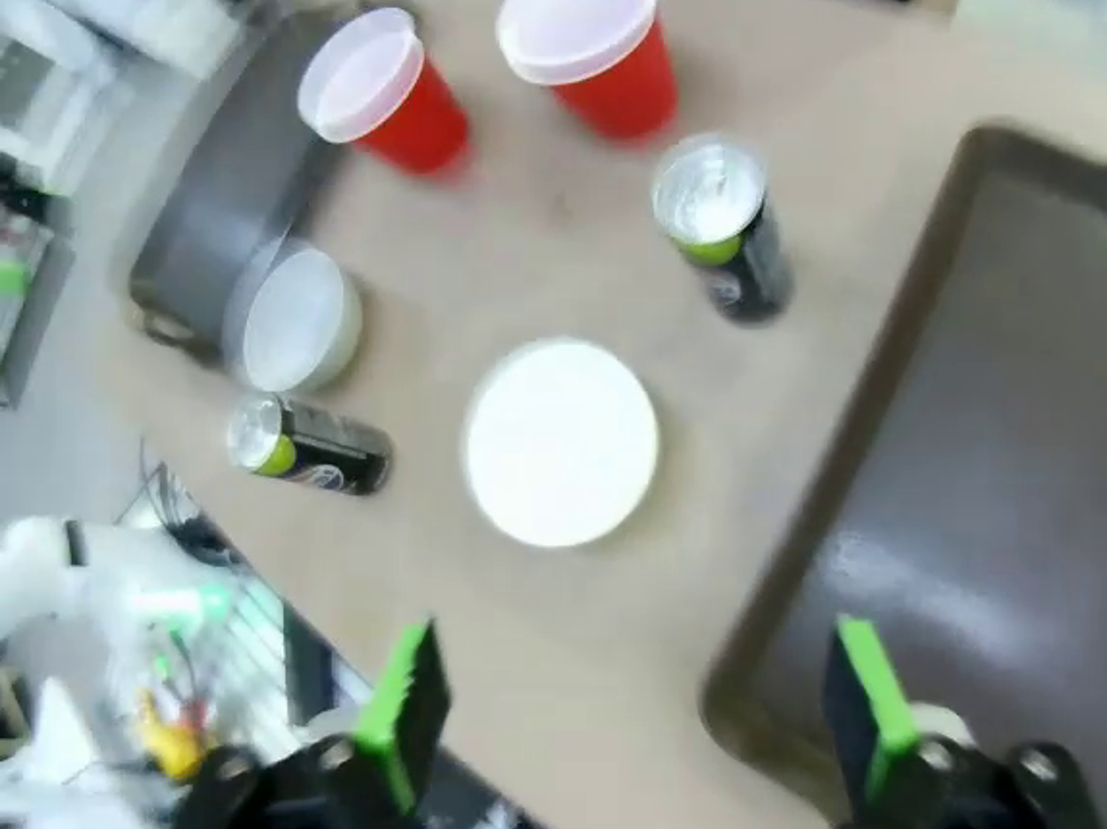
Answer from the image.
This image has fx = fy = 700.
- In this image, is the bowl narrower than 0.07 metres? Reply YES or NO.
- NO.
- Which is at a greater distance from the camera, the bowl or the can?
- The bowl.
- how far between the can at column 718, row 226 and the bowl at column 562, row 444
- 0.157 metres.
